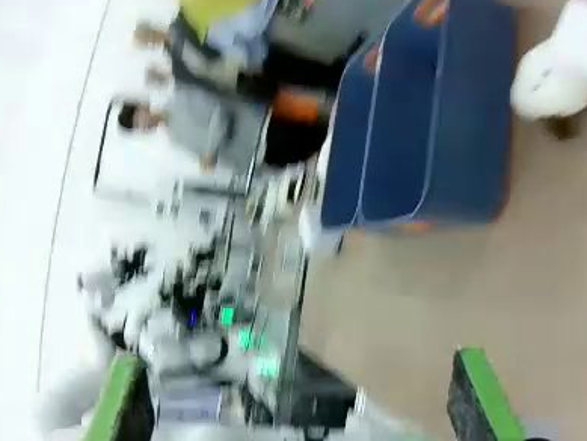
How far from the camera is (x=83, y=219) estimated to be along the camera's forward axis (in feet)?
12.049

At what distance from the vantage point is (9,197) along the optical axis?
356.9 cm

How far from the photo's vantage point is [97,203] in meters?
3.682

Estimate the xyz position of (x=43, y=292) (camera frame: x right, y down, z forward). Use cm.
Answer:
(-177.8, 50.4, 361.3)

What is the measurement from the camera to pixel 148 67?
3.753 meters

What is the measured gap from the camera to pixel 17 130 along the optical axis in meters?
3.582

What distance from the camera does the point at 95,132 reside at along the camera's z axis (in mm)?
3691

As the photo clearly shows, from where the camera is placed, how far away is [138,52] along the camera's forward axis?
3.739 metres

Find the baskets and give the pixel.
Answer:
[423,115]

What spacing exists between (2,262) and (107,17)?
6.256 ft

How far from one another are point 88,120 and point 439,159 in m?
3.564

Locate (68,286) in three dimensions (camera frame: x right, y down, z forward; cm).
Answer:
(-158.8, 46.0, 365.1)

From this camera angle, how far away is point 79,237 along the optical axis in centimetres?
366.8
